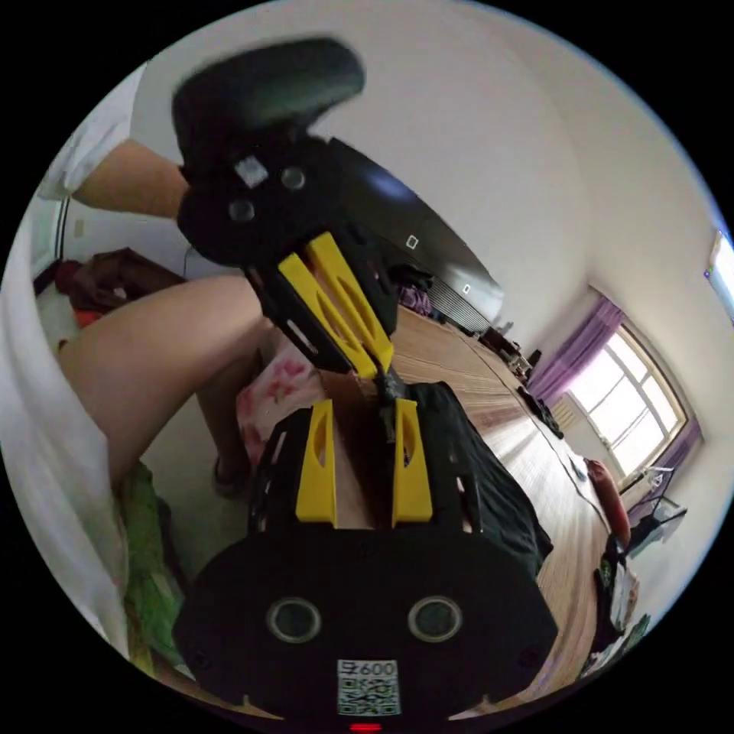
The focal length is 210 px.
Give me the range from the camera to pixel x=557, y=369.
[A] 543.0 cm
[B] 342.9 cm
B
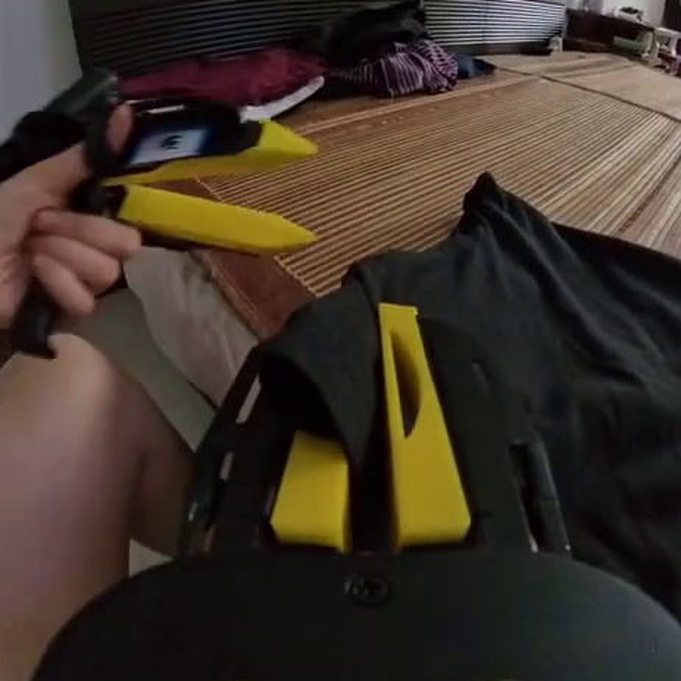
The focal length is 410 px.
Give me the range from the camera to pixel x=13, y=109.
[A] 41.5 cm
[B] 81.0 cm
B
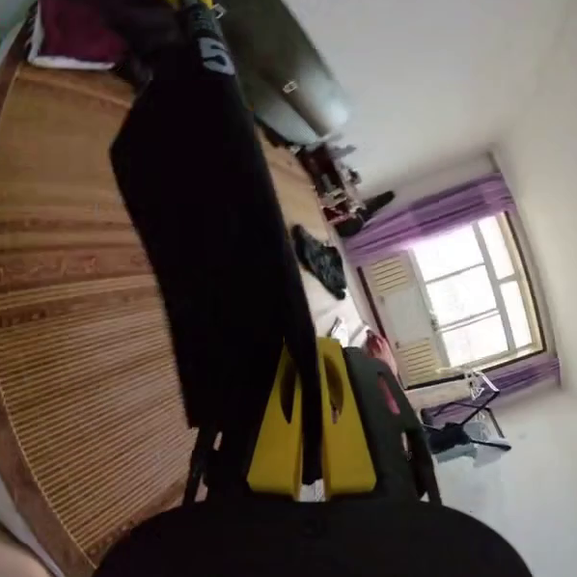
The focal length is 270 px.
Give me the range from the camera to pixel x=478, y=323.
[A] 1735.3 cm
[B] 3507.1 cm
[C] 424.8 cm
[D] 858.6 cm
C
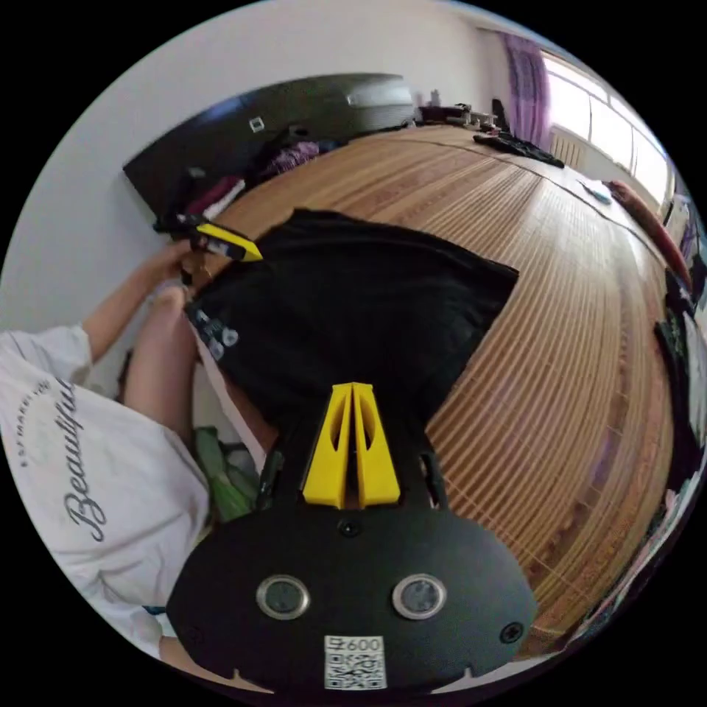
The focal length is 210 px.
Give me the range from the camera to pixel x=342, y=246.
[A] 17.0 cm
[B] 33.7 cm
B
